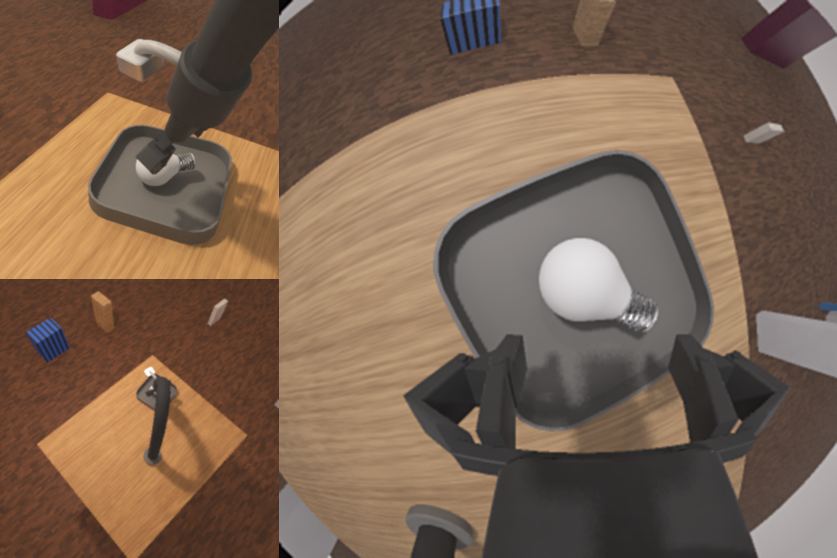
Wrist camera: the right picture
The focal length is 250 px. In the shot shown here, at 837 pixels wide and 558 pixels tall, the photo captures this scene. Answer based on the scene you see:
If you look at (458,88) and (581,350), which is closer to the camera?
(581,350)

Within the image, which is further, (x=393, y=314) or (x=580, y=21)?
(x=580, y=21)

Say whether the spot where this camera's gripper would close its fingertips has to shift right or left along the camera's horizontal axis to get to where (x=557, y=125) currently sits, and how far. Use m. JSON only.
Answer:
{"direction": "left", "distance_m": 0.023}

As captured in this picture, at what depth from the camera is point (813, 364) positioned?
74.2cm

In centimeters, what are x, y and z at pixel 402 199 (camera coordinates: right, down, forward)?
(-13.4, -6.6, 18.0)

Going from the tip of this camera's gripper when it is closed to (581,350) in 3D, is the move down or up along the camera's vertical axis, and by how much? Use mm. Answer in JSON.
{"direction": "down", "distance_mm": 24}

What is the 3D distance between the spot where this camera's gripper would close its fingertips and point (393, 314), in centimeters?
17.7

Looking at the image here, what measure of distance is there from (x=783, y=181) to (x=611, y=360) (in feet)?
6.535

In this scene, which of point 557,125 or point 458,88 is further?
point 458,88

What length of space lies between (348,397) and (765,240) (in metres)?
1.812

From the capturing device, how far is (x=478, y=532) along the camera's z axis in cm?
19.6

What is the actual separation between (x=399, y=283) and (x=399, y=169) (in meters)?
0.100

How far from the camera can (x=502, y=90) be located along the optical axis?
185 millimetres

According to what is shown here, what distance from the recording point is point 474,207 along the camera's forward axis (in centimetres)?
16.3

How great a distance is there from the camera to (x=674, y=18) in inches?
40.81

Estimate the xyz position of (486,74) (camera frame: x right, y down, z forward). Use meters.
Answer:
(-0.393, -1.016, 0.934)

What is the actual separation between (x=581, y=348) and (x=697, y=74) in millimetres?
1854

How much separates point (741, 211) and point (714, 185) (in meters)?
1.297

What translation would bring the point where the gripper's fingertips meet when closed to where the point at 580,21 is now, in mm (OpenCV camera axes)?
(50, -1450, 740)

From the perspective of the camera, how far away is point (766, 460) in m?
1.292

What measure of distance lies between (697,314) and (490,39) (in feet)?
5.129

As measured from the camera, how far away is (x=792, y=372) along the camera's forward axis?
1.253 meters

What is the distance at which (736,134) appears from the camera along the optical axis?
1.108 metres

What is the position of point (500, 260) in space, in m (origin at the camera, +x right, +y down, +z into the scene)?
(-0.044, -0.014, 0.189)

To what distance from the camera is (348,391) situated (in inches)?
6.95
